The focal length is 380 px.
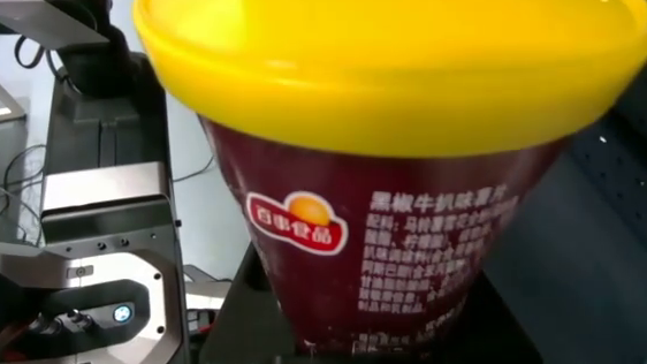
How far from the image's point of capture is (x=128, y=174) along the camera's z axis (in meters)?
0.478

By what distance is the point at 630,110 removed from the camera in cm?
32.6

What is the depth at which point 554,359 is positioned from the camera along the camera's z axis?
295 mm

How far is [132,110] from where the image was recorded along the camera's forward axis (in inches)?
21.90

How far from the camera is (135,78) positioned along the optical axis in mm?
589

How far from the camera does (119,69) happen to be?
554 mm

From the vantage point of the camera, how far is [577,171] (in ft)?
1.257

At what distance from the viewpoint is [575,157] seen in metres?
0.388

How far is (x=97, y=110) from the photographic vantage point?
0.555m
